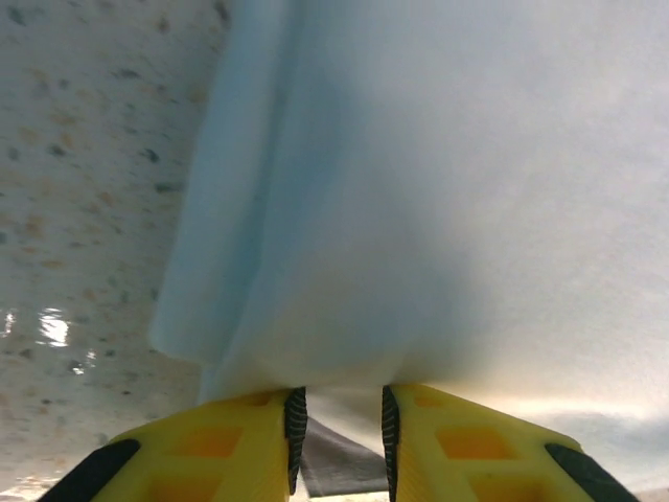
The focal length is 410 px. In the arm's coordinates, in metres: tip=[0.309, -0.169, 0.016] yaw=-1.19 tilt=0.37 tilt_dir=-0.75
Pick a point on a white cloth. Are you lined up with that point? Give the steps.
White cloth: pixel (429, 196)
Where the gripper would land: (337, 396)
Error right in the picture ≈ 0.020 m
Error up in the picture ≈ 0.045 m
Picture right, in the arm's axes = (cos(yaw), sin(yaw)) = (cos(-1.19), sin(-1.19)) = (0.372, -0.928)
Picture up, in the arm's axes = (-sin(yaw), cos(yaw)) = (0.928, 0.372)
Move = error right × picture right + error up × picture up = 0.020 × (0.372, -0.928) + 0.045 × (0.928, 0.372) = (0.049, -0.002) m
Goal = tip + move = (0.309, -0.169) + (0.049, -0.002) = (0.358, -0.171) m
Distance to move = √(0.049² + (-0.002)²) = 0.049 m
Lined up (within 0.02 m)? 0.049 ≥ 0.02, so no
